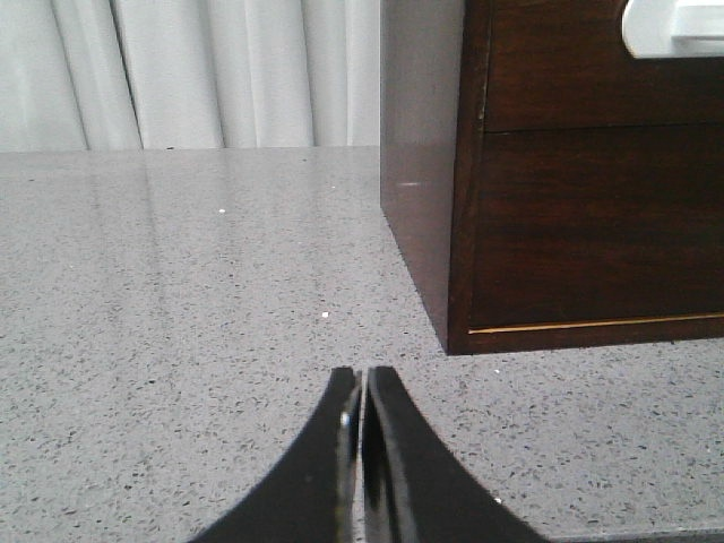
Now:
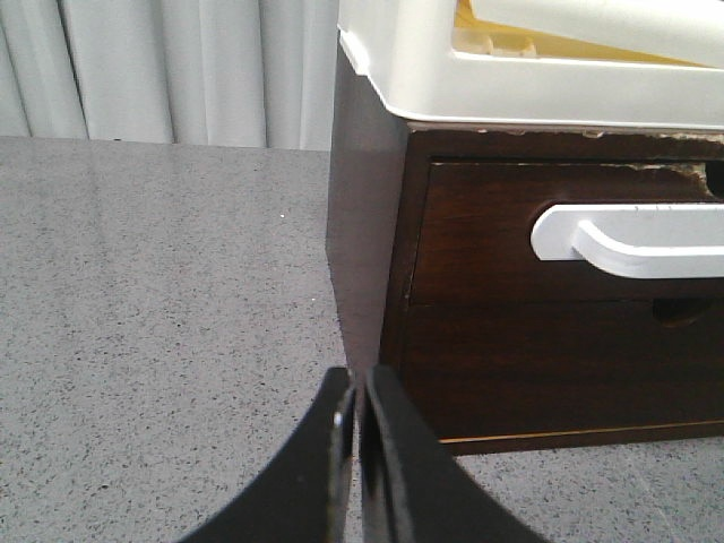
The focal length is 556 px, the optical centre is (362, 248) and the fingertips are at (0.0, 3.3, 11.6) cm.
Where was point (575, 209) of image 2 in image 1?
out of view
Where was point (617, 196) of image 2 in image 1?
out of view
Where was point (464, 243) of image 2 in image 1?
[543, 42]
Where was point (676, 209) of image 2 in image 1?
out of view
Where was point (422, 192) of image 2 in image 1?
out of view
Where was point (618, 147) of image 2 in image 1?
out of view
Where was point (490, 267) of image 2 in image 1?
[575, 75]
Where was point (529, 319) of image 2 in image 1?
[628, 149]
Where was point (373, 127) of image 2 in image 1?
out of view
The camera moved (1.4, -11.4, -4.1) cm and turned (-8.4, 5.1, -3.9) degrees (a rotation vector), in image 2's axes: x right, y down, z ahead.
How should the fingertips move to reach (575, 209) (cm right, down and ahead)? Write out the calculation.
In image 1: out of view, so can't triangulate
Depth ≈ 26.2 cm
Right of the camera = (x - centre x) × depth / focal length = (575 - 362) × 26.2 / 556 = 10.0 cm
Down from the camera = (y - centre y) × depth / focal length = (209 - 248) × 26.2 / 556 = -1.8 cm
From the fingertips = (right, down, depth) - fingertips = (10.0, -1.8, 26.2) - (0.0, 3.3, 11.6) = (10.0, -5.1, 14.6) cm
Is that point where the fingertips would close? no
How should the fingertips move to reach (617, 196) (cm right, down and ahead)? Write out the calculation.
In image 1: out of view, so can't triangulate
Depth ≈ 26.8 cm
Right of the camera ≈ 12.1 cm
Down from the camera ≈ -2.5 cm
From the fingertips = (right, down, depth) - fingertips = (12.1, -2.5, 26.8) - (0.0, 3.3, 11.6) = (12.1, -5.8, 15.2) cm
Is that point where the fingertips would close? no
